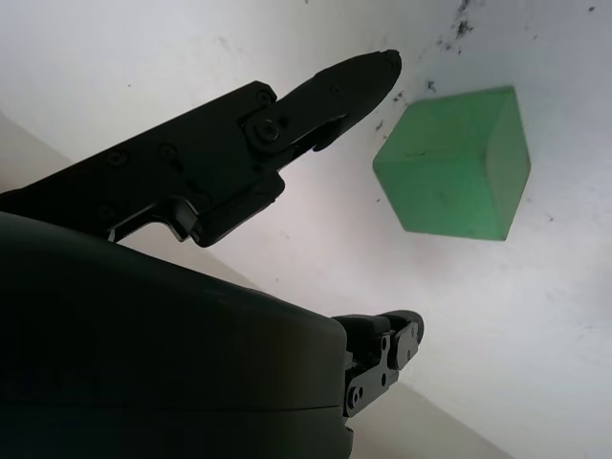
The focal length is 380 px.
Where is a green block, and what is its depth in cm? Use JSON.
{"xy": [451, 174], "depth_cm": 14.8}
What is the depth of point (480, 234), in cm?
16.4
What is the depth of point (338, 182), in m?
0.279
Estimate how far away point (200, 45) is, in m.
0.242
